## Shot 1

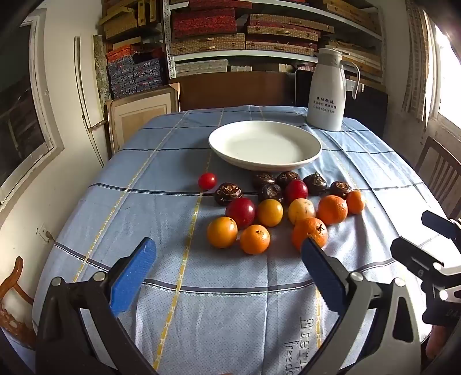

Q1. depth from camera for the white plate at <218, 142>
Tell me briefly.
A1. Somewhere near 16.1 in.

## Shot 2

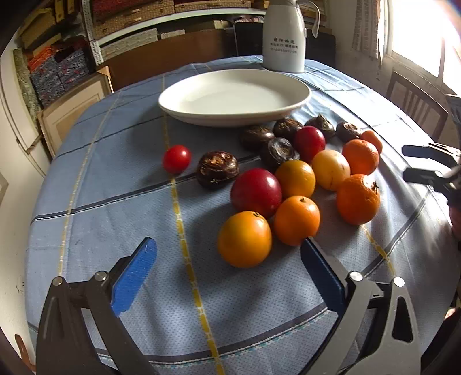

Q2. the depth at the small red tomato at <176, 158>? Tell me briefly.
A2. Roughly 7.0 in.

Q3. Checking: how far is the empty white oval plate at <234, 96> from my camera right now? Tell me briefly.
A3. It's roughly 11.4 in from the lens.

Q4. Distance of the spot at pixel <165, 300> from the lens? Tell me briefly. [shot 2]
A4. Depth: 4.3 in.

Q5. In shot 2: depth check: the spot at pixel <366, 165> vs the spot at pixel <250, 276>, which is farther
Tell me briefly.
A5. The spot at pixel <366, 165> is the farther one.

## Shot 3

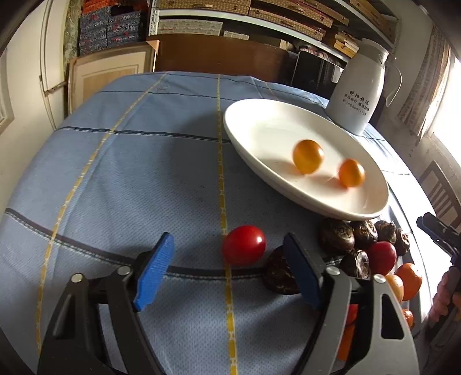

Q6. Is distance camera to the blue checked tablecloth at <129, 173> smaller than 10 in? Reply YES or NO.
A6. YES

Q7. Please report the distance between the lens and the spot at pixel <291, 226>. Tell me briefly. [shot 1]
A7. About 9.3 in.

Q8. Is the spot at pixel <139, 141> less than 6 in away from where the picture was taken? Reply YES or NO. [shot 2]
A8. NO

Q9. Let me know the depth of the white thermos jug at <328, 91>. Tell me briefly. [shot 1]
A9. Roughly 17.6 in.

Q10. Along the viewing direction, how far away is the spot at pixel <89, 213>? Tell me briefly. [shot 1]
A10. Roughly 10.4 in from the viewpoint.

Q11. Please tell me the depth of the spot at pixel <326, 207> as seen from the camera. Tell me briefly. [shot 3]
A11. The depth is 4.9 in.

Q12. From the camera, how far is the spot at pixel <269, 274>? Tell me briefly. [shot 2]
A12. Roughly 4.7 in from the viewpoint.

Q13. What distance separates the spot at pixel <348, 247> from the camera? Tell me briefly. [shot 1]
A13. Maybe 7.7 in.

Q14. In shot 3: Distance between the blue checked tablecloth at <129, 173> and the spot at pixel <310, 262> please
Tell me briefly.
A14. The distance is about 6.9 in.

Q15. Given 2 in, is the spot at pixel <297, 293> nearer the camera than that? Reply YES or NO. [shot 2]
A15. NO

